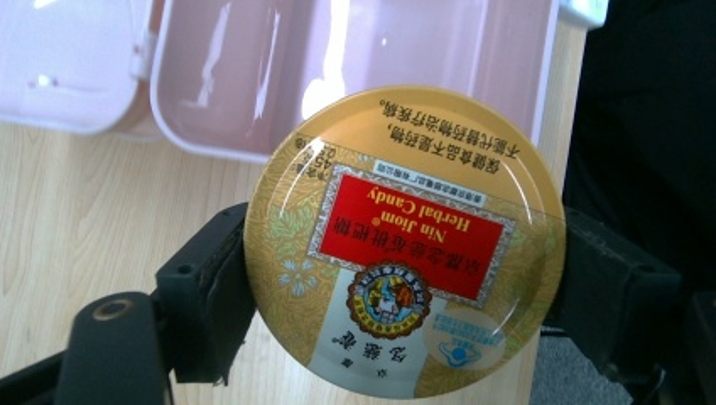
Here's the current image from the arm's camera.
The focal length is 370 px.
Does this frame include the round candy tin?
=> Yes
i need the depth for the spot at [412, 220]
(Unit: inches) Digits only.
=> 3.0
